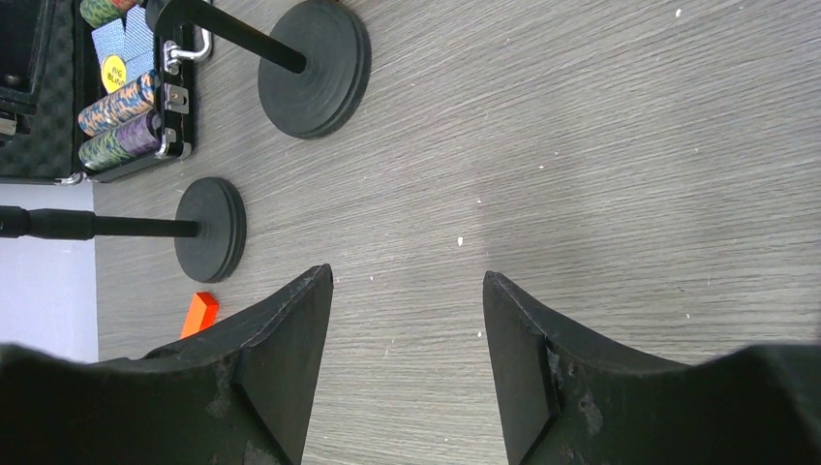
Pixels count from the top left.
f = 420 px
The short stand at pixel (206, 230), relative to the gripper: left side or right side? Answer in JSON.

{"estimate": "left"}

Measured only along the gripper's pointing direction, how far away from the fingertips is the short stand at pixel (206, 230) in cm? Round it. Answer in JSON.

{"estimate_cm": 18}

